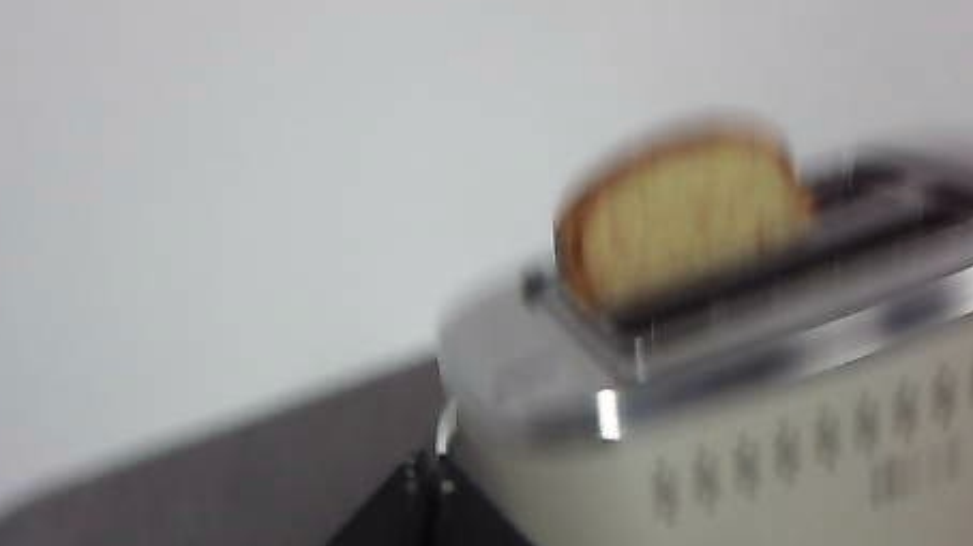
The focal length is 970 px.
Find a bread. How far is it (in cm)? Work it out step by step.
Position in the image: (708, 198)
Edge pixels: (558, 256), (790, 166)
Size in the image = sqrt((790 - 558)^2 + (256 - 166)^2) = 249 px
Real size: about 9.8 cm
Depth = focal length * real size / size in the image = 970 * 9.8 / 249 = 38.2 cm
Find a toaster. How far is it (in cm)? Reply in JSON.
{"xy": [819, 459], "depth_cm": 30.9}
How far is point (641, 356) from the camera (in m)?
0.323
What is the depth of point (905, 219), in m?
0.374
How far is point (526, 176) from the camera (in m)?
0.812
